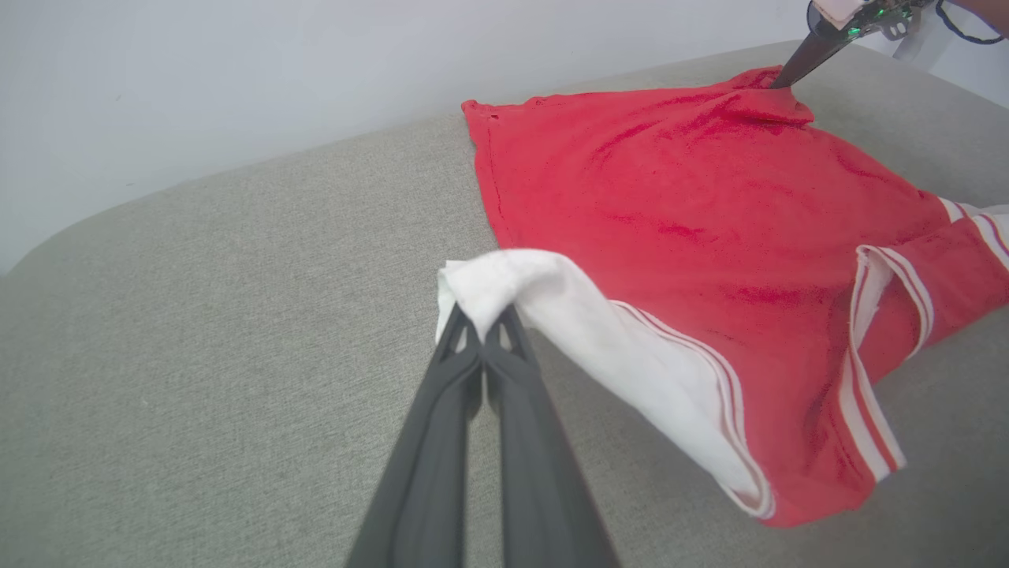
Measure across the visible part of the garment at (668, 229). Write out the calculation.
True span ≈ 42.0 cm
Opposite edges: (467, 102), (889, 370)
Span in pixels = √((889 − 467)² + (370 − 102)²) = 500 px
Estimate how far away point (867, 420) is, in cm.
18.9
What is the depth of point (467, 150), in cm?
37.3
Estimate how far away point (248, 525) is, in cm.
18.3
